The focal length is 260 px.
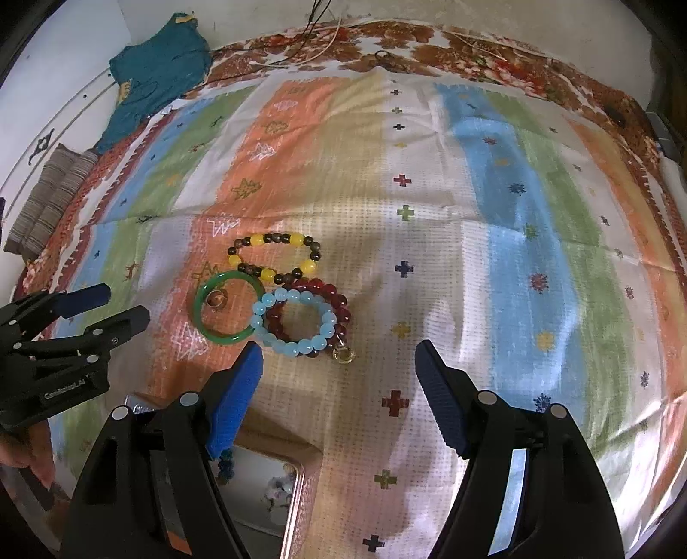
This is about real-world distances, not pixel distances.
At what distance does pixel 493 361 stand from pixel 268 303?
195 millimetres

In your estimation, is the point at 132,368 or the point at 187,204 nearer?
the point at 132,368

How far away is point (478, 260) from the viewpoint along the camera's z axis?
8.65 inches

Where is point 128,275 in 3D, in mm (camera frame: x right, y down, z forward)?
(-274, -8, 254)

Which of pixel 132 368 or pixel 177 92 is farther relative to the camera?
pixel 177 92

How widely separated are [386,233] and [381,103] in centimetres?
26.5

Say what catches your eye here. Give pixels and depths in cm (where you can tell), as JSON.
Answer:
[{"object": "small ring", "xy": [216, 298]}, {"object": "dark red bead bracelet", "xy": [339, 303]}, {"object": "striped cloth", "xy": [494, 241], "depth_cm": 22.5}]

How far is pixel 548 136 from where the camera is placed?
0.32 m

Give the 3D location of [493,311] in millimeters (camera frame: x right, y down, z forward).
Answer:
(131, 26, 202)

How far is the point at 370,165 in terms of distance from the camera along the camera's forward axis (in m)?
0.29

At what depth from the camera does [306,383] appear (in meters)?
0.20

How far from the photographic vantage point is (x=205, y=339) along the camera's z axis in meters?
0.22

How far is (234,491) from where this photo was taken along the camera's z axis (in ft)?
0.49

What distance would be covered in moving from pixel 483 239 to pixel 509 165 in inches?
5.99

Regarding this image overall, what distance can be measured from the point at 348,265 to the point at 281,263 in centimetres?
6.5

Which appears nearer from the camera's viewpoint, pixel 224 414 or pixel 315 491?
pixel 224 414

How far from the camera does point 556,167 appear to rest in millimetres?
280

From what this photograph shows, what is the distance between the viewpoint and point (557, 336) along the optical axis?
183 millimetres
